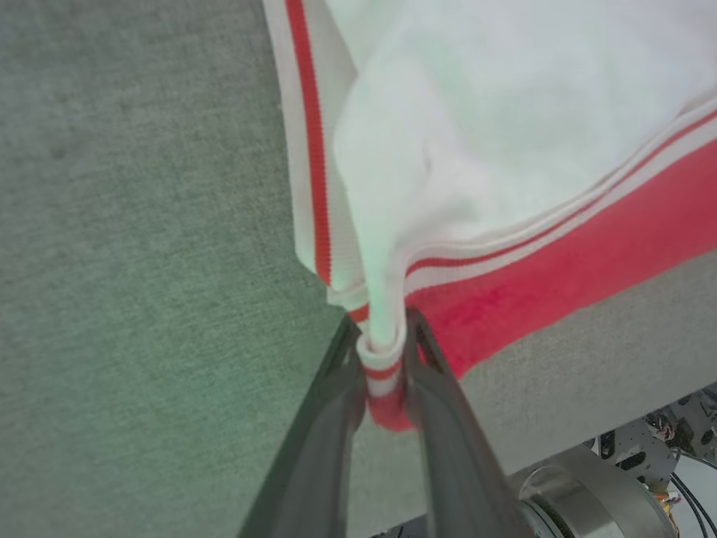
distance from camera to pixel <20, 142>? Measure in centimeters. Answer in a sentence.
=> In this image, the depth of pixel <20, 142> is roughly 9.4 centimeters.
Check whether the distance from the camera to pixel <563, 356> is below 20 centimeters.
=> yes
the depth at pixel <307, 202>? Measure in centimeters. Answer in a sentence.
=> The camera sees pixel <307, 202> at a depth of 10.0 centimeters.
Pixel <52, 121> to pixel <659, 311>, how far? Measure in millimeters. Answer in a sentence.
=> Pixel <659, 311> lies at a distance from pixel <52, 121> of about 211 millimeters.
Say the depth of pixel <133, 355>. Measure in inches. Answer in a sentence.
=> Pixel <133, 355> lies at roughly 4.5 inches from the camera.
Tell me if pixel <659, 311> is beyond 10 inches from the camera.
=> no
